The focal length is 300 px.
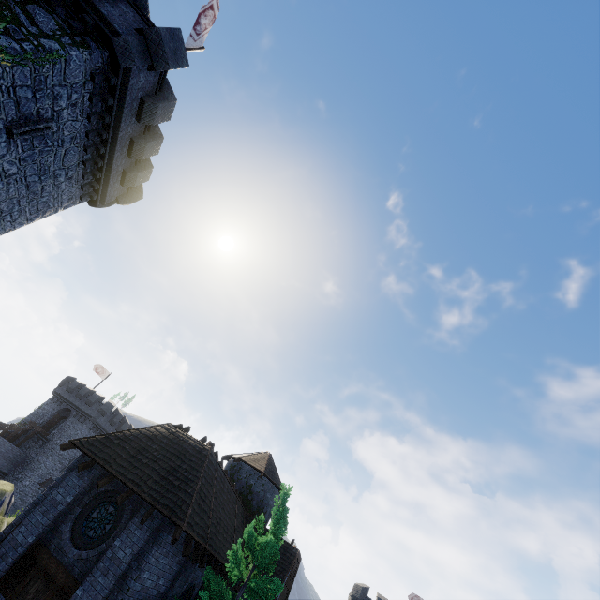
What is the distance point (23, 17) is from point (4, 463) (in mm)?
49822

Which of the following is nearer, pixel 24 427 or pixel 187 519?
pixel 187 519

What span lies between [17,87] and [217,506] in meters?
19.4

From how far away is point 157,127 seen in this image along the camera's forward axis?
16.8m

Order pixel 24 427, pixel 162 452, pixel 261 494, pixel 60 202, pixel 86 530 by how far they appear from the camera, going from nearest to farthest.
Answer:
pixel 86 530
pixel 162 452
pixel 60 202
pixel 261 494
pixel 24 427

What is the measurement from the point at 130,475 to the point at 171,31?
18.8 meters

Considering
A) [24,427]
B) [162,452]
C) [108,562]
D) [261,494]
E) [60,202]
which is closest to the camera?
[108,562]

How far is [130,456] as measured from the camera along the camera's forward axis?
13797 mm

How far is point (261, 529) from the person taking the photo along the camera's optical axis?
14.3m

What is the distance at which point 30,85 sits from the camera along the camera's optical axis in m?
10.3

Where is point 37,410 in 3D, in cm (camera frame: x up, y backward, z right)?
(-1674, -4559, -3982)

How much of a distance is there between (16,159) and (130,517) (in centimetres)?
1525

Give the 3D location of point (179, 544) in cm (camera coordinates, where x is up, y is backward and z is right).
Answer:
(-1002, -1231, -494)

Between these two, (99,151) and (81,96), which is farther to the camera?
(99,151)

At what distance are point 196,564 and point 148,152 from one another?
69.2 ft

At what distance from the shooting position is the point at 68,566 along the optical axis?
10922mm

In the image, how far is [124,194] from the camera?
19.9 metres

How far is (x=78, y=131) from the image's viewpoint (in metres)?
13.5

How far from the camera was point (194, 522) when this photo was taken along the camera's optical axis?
484 inches

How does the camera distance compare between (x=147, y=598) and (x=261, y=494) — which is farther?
(x=261, y=494)

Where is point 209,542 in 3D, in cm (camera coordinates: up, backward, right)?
(-1123, -1390, -419)

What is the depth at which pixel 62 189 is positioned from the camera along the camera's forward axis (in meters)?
15.9

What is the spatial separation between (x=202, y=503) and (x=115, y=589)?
3731mm
